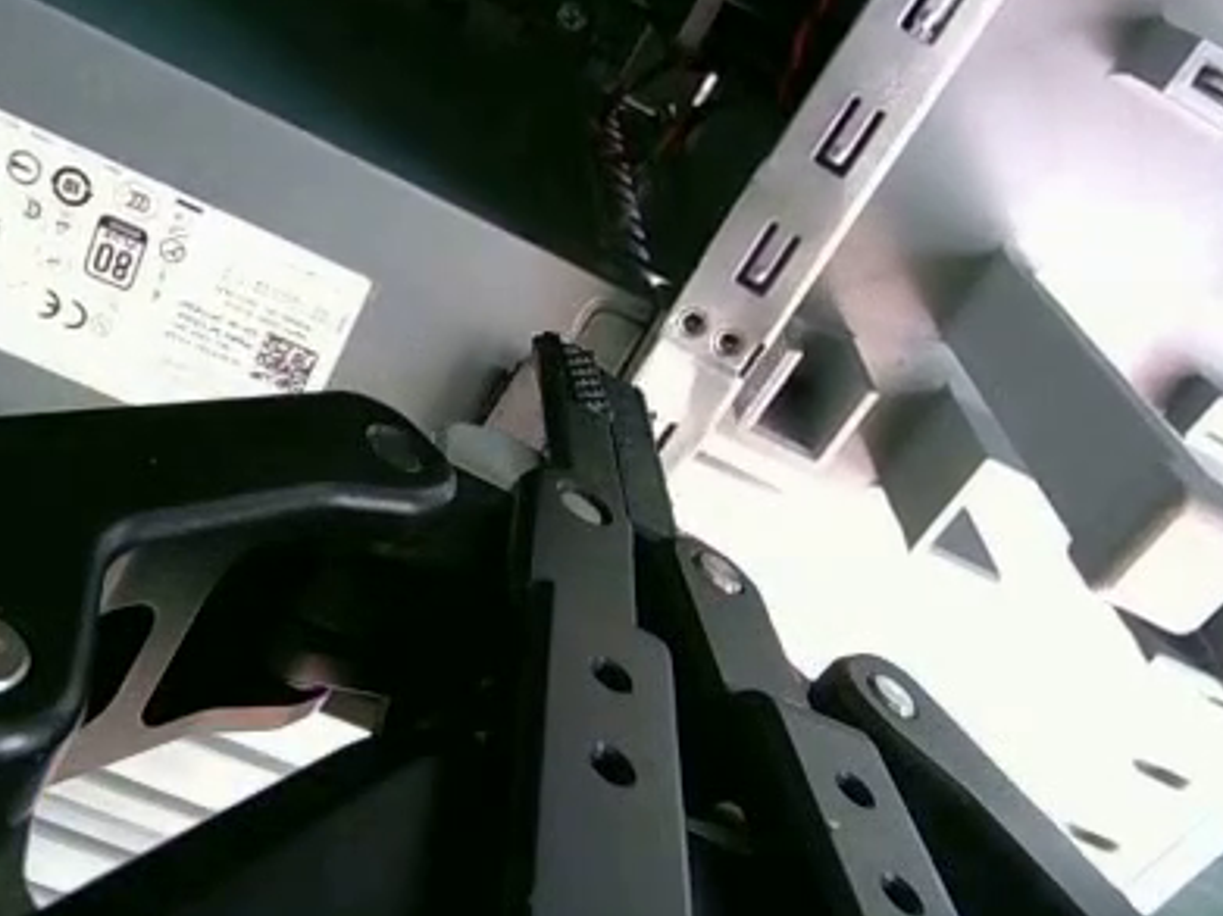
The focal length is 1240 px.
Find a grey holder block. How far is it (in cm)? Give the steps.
Pixel: (1165, 539)
Edges: (1042, 488), (1140, 397)
Apparent size = sqrt((1140 - 1042)^2 + (488 - 397)^2) = 134 px
Real size: about 2.9 cm
Depth = focal length * real size / apparent size = 1240 * 2.9 / 134 = 26.8 cm
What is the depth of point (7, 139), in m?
0.204
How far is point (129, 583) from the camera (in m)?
0.093
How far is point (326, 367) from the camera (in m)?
0.223
